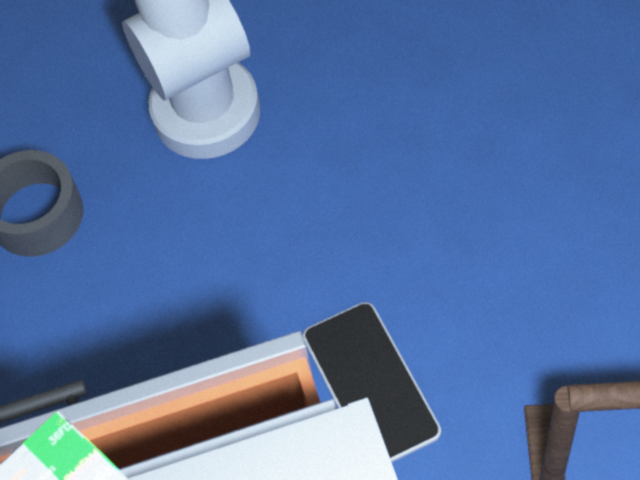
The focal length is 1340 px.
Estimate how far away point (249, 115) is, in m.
1.403
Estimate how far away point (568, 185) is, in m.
1.368
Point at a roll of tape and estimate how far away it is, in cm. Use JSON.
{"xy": [54, 221], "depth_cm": 134.4}
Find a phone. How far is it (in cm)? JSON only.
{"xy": [374, 374], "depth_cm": 127.7}
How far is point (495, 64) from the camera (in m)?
1.447
